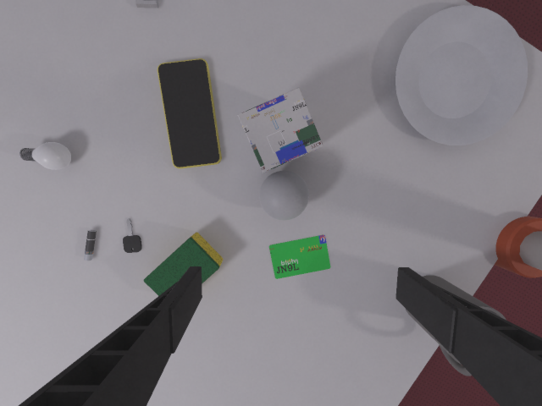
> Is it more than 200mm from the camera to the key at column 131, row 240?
yes
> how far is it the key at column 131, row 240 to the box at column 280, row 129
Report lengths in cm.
27.4cm
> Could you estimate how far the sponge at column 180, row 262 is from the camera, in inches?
13.9in
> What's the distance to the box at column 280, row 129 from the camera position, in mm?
281mm
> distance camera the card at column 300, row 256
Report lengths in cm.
39.5cm
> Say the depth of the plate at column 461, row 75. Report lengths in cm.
36.7cm
